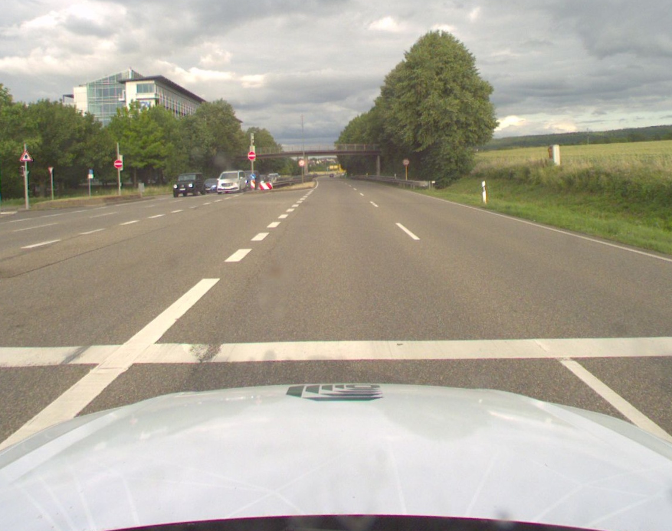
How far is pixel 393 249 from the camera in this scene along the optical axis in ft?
37.0

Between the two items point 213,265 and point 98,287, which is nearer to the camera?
point 98,287

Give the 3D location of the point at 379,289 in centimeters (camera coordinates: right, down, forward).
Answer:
(56, 28, 755)

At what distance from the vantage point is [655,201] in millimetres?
18293

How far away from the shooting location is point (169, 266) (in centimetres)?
955

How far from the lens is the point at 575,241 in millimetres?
12005

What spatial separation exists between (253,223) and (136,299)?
33.1 feet

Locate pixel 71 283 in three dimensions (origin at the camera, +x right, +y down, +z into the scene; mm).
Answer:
(-3831, 238, 8365)

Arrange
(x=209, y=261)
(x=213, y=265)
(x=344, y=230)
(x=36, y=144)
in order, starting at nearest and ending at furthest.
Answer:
(x=213, y=265) < (x=209, y=261) < (x=344, y=230) < (x=36, y=144)

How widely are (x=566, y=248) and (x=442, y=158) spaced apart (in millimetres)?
36735

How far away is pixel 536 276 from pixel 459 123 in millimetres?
40032

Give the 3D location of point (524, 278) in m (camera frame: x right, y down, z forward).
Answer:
(2.61, 0.15, 8.11)

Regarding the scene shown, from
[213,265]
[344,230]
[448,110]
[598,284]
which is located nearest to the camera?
[598,284]

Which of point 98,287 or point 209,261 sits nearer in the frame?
point 98,287

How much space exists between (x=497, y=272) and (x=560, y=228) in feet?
23.2

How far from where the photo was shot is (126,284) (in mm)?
8223

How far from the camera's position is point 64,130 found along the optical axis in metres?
54.7

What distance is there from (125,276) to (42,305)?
1.90 m

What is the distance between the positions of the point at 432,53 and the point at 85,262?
42037 mm

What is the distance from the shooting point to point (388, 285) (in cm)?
769

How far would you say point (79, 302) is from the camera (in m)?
7.06

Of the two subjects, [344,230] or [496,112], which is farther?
[496,112]

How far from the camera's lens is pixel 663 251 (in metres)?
10.4
